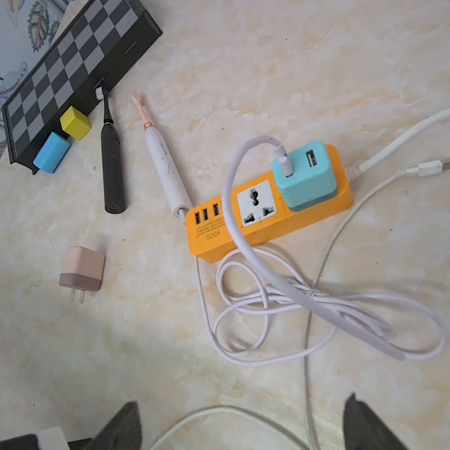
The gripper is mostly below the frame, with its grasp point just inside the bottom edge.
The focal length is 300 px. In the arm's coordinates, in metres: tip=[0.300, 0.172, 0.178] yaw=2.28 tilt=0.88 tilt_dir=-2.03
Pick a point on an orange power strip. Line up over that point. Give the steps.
Orange power strip: at (210, 242)
Spot straight below the gripper: (334, 387)
Gap right in the picture ≈ -0.100 m
Gap up in the picture ≈ 0.118 m
Picture right, in the arm's axes = (cos(yaw), sin(yaw)) = (cos(2.28), sin(2.28)) = (-0.651, 0.759)
Picture up, in the arm's axes = (-sin(yaw), cos(yaw)) = (-0.759, -0.651)
Move = gap right * picture right + gap up * picture up = -0.100 * (-0.651, 0.759) + 0.118 * (-0.759, -0.651) = (-0.024, -0.153) m
Goal = tip + move = (0.300, 0.172) + (-0.024, -0.153) = (0.276, 0.019) m
Distance to move = sqrt((-0.024)^2 + (-0.153)^2) = 0.155 m
Lined up to begin with (within 0.02 m)? 0.155 >= 0.02, so no
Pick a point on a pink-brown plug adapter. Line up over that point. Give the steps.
Pink-brown plug adapter: at (83, 266)
Spot straight below the gripper: (334, 387)
Gap right in the picture ≈ -0.279 m
Gap up in the picture ≈ 0.116 m
Picture right, in the arm's axes = (cos(yaw), sin(yaw)) = (cos(2.28), sin(2.28)) = (-0.651, 0.759)
Picture up, in the arm's axes = (-sin(yaw), cos(yaw)) = (-0.759, -0.651)
Move = gap right * picture right + gap up * picture up = -0.279 * (-0.651, 0.759) + 0.116 * (-0.759, -0.651) = (0.094, -0.287) m
Goal = tip + move = (0.300, 0.172) + (0.094, -0.287) = (0.394, -0.115) m
Distance to move = sqrt(0.094^2 + (-0.287)^2) = 0.302 m
Lined up to begin with (within 0.02 m)? 0.302 >= 0.02, so no
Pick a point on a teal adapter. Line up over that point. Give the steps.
Teal adapter: at (308, 187)
Spot straight below the gripper: (334, 387)
Gap right in the picture ≈ 0.004 m
Gap up in the picture ≈ 0.130 m
Picture right, in the arm's axes = (cos(yaw), sin(yaw)) = (cos(2.28), sin(2.28)) = (-0.651, 0.759)
Picture up, in the arm's axes = (-sin(yaw), cos(yaw)) = (-0.759, -0.651)
Move = gap right * picture right + gap up * picture up = 0.004 * (-0.651, 0.759) + 0.130 * (-0.759, -0.651) = (-0.101, -0.082) m
Goal = tip + move = (0.300, 0.172) + (-0.101, -0.082) = (0.199, 0.090) m
Distance to move = sqrt((-0.101)^2 + (-0.082)^2) = 0.130 m
Lined up to begin with (within 0.02 m)? 0.130 >= 0.02, so no
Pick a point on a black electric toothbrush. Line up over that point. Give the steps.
Black electric toothbrush: at (112, 164)
Spot straight below the gripper: (334, 387)
Gap right in the picture ≈ -0.264 m
Gap up in the picture ≈ 0.247 m
Picture right, in the arm's axes = (cos(yaw), sin(yaw)) = (cos(2.28), sin(2.28)) = (-0.651, 0.759)
Picture up, in the arm's axes = (-sin(yaw), cos(yaw)) = (-0.759, -0.651)
Move = gap right * picture right + gap up * picture up = -0.264 * (-0.651, 0.759) + 0.247 * (-0.759, -0.651) = (-0.016, -0.361) m
Goal = tip + move = (0.300, 0.172) + (-0.016, -0.361) = (0.284, -0.189) m
Distance to move = sqrt((-0.016)^2 + (-0.361)^2) = 0.361 m
Lined up to begin with (within 0.02 m)? 0.361 >= 0.02, so no
